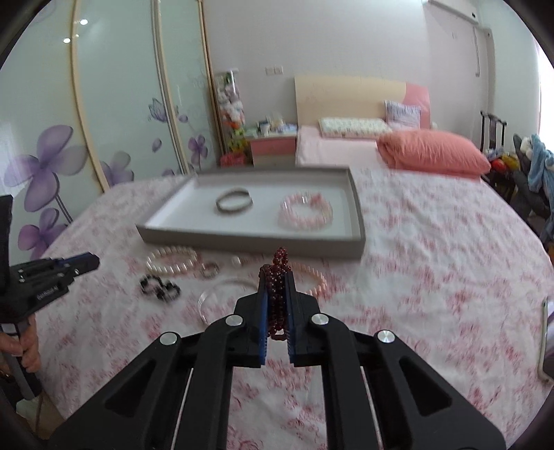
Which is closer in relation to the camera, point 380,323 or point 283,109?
point 380,323

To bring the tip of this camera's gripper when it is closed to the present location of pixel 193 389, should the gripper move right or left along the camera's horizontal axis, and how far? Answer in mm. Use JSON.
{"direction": "left", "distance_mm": 23}

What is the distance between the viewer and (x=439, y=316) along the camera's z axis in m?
0.15

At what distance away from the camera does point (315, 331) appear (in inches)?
2.74

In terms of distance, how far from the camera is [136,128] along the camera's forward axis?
104.0cm

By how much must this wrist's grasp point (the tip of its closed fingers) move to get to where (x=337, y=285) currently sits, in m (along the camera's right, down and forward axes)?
(0.063, 0.027, 0.083)

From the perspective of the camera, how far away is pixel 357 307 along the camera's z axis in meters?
0.19

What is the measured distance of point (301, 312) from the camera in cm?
8.0

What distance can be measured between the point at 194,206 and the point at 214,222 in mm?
81

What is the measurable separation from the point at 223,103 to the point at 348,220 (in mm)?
2073

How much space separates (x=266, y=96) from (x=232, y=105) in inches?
14.89

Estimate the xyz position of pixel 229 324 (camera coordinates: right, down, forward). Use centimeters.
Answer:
(-1.7, 3.6, 7.1)

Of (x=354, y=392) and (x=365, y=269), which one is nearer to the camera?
(x=354, y=392)

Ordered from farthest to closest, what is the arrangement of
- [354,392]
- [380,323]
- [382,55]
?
[382,55] > [380,323] > [354,392]

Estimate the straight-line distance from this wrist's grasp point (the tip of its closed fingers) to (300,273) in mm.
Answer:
107

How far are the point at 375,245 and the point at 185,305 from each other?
0.780 ft

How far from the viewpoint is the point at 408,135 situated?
1021mm

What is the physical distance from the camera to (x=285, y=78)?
182.1 cm

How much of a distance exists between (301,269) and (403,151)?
1.06 metres

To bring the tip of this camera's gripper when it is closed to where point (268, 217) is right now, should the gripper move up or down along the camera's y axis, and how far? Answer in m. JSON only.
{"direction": "up", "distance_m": 0.048}

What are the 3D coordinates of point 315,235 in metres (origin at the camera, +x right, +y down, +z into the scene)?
(0.051, 0.014, 0.279)

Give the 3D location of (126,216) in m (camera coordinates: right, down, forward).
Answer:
(-0.331, -0.019, 0.387)

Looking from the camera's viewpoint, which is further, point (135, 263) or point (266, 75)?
point (266, 75)

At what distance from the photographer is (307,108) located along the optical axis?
1.92 m

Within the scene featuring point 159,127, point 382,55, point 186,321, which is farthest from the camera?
point 382,55

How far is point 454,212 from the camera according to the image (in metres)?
0.29

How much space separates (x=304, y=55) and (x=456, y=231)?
2.21 m
